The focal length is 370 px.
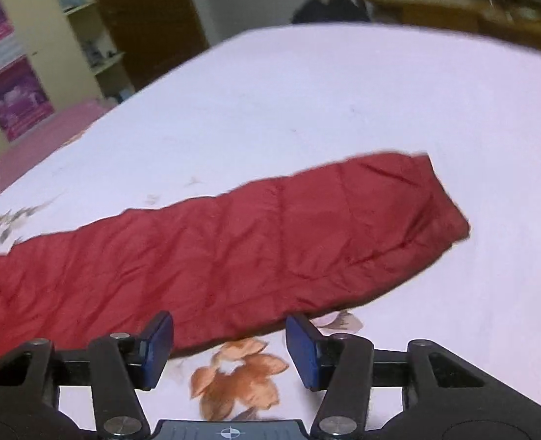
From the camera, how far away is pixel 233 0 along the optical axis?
2.663m

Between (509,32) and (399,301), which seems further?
(509,32)

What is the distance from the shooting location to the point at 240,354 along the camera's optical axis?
0.182 metres

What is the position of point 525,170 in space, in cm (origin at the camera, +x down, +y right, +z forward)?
(-3.9, 19.7, 22.9)

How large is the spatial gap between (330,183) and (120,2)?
9.986ft

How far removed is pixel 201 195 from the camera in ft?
0.976

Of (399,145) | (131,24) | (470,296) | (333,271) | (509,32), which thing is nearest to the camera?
(470,296)

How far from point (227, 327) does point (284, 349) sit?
34 mm

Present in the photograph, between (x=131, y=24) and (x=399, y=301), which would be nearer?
(x=399, y=301)

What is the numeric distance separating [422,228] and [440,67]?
0.921 ft

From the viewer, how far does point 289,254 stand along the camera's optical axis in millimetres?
225

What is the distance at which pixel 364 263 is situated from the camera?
203mm

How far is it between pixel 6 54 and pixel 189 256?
2422 mm

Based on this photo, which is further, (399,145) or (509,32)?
(509,32)

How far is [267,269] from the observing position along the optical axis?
21.9 centimetres

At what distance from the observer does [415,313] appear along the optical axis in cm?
17.6

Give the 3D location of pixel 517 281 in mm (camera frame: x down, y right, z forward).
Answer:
(32, 139, 169)

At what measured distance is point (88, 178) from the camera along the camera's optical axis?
1.288ft

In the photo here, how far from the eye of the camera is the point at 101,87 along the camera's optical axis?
8.019 ft

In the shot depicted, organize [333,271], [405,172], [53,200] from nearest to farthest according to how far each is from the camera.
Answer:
1. [333,271]
2. [405,172]
3. [53,200]

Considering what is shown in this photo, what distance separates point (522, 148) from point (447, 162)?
7.7cm

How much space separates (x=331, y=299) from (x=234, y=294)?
0.057m

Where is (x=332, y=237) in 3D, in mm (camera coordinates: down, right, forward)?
(10, 39, 226)
